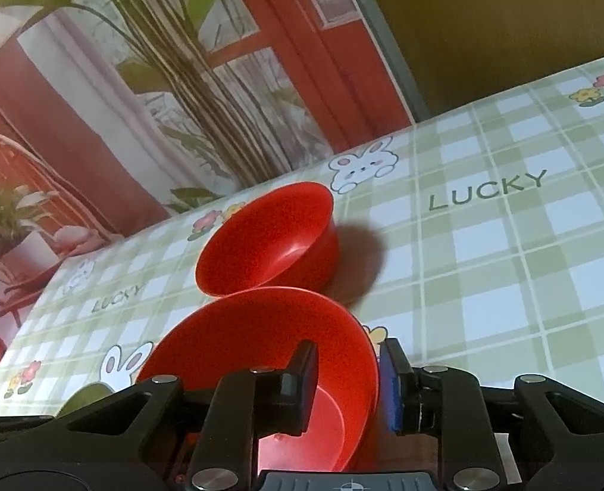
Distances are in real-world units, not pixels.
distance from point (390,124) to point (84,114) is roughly 41 cm
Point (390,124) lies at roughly 51 cm from the camera.
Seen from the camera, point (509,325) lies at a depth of 22 cm.
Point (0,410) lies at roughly 46 cm from the camera.
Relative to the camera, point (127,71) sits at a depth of 51 cm.
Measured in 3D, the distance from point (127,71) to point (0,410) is 47 cm.
